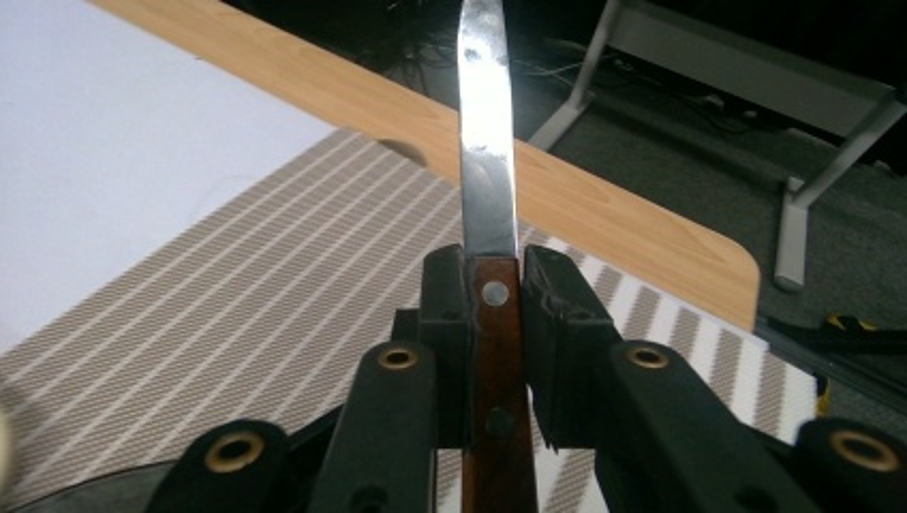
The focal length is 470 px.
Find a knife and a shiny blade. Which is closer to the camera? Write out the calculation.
Knife: pixel (499, 471), depth ≈ 8.1 cm
Shiny blade: pixel (486, 112), depth ≈ 11.1 cm
Depths: 8.1 < 11.1
Answer: knife
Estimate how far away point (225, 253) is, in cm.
22.7
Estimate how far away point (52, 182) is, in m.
0.237
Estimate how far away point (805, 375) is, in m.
0.234
